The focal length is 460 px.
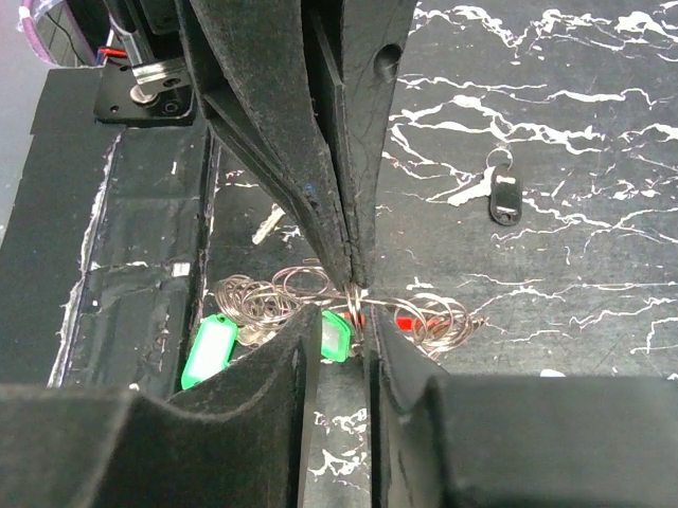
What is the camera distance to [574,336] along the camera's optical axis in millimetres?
268

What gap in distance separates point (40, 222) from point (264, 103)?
10.29 inches

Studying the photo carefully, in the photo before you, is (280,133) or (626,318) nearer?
(280,133)

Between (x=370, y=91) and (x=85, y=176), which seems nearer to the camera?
(x=370, y=91)

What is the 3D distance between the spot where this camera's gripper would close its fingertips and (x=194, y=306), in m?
0.16

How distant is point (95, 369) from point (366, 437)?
0.512ft

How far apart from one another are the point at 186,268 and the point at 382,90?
209 millimetres

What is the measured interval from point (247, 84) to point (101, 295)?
22.7 cm

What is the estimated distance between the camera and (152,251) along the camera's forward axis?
0.30 m

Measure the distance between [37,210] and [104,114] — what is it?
8.3 centimetres

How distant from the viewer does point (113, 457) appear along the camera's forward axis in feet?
0.11

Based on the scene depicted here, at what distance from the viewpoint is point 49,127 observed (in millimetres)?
337

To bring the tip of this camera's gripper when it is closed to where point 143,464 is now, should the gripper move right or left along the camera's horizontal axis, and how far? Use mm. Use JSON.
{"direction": "left", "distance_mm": 17}

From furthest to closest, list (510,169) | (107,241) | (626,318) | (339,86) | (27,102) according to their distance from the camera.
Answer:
(27,102)
(510,169)
(107,241)
(626,318)
(339,86)

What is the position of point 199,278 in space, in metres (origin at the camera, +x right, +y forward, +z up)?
(-0.086, 0.292, -0.016)

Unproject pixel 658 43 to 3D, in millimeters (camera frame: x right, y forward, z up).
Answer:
(278, 382, 183)

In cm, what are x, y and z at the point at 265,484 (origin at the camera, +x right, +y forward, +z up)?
(-1.1, 7.0, -3.5)

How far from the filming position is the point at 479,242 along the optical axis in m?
0.30

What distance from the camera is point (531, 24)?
39.0 centimetres

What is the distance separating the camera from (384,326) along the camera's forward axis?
116 mm

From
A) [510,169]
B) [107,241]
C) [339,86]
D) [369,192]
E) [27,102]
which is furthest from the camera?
[27,102]

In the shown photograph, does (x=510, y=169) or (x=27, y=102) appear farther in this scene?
(x=27, y=102)

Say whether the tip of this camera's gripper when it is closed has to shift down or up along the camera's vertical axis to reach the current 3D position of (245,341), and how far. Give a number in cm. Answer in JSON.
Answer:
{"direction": "down", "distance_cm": 3.2}

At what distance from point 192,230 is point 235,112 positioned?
0.573 feet

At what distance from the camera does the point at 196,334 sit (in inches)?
10.75

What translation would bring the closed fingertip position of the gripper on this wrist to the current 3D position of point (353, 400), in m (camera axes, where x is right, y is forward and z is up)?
(0.008, 0.104, -0.062)

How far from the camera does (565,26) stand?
1.278ft
